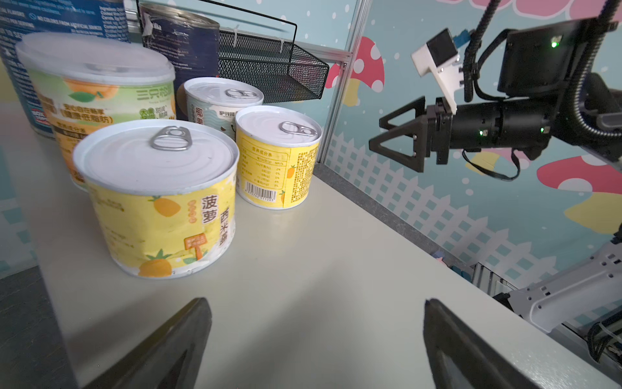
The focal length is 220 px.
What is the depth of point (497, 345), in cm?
14.7
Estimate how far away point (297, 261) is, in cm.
16.0
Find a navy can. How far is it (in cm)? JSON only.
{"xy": [96, 18], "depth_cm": 16.6}
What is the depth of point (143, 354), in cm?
6.4
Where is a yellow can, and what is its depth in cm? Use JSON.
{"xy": [156, 168], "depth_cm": 11.0}
